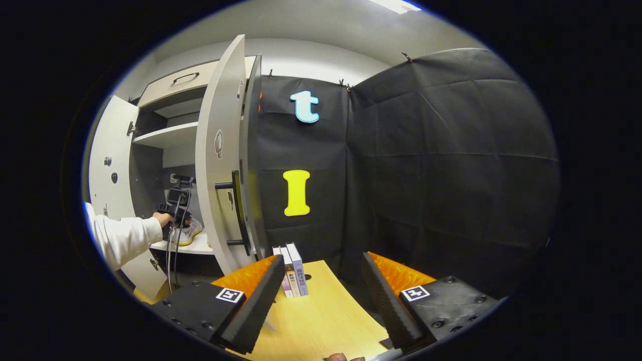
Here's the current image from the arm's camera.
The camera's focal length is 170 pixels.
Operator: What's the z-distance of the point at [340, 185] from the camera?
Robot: 1.095 metres
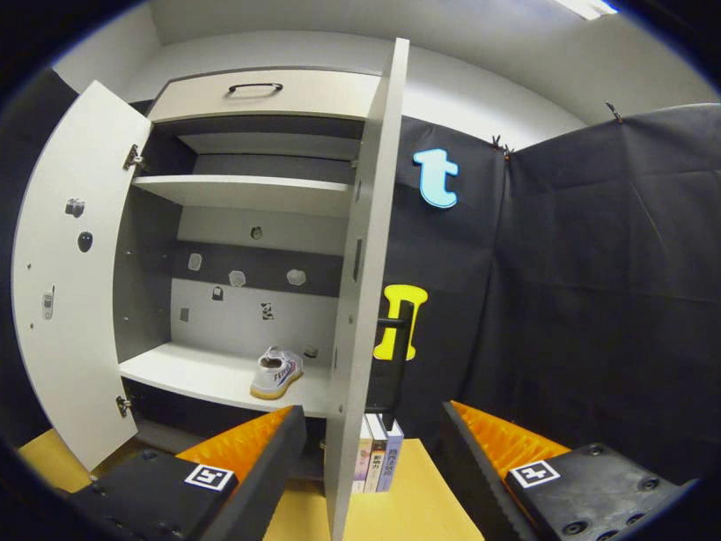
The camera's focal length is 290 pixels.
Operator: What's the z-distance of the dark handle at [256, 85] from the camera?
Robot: 0.413 metres
